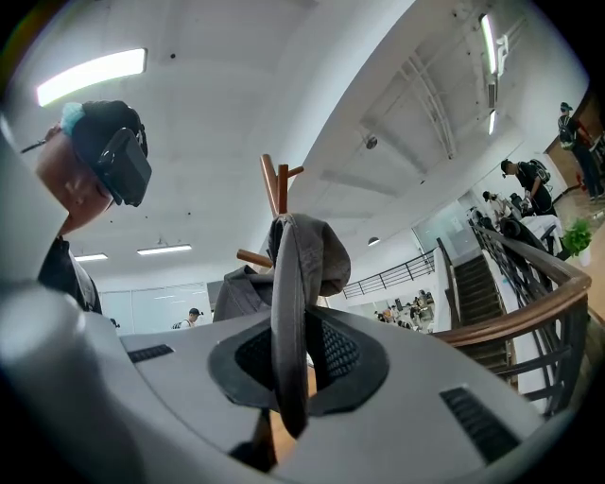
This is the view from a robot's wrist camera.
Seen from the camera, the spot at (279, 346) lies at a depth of 5 centimeters.
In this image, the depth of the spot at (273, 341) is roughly 5 centimeters.
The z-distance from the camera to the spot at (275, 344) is 5 centimeters.
